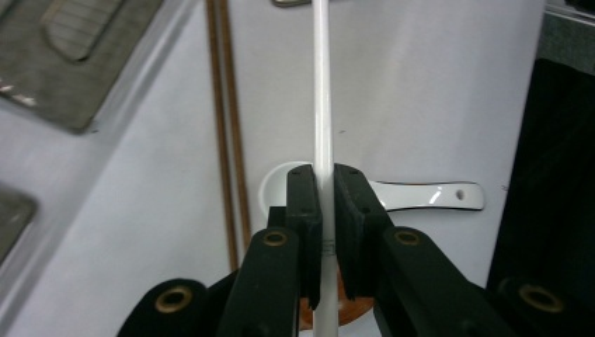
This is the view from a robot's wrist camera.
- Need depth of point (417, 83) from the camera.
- 8.2 in
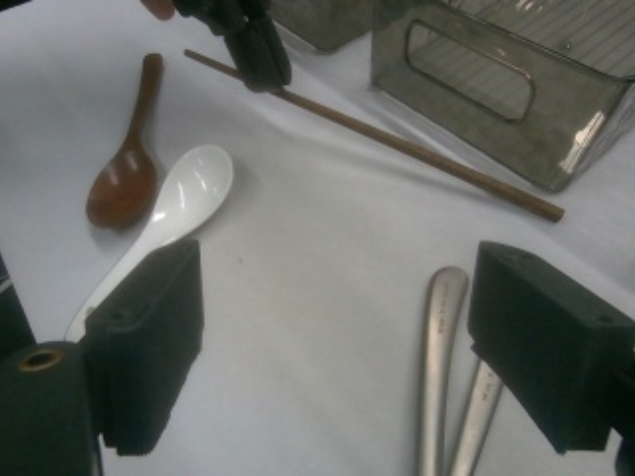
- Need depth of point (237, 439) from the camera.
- 7.3 in
